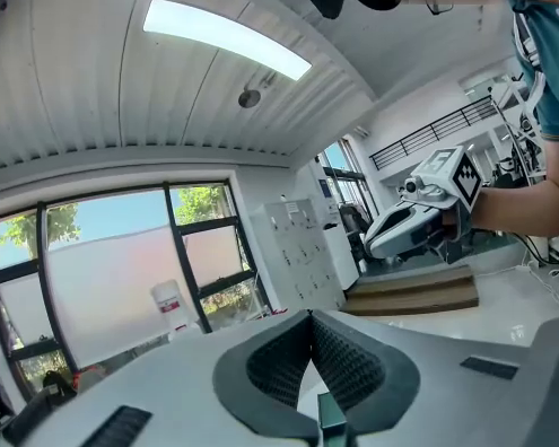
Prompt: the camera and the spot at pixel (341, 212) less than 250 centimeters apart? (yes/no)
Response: no

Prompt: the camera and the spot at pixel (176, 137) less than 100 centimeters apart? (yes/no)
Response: no

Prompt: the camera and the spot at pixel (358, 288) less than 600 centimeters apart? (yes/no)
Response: yes

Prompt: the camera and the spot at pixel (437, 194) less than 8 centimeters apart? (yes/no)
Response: no

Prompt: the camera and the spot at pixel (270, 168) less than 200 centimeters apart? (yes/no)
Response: no

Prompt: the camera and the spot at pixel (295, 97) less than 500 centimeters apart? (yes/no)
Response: yes

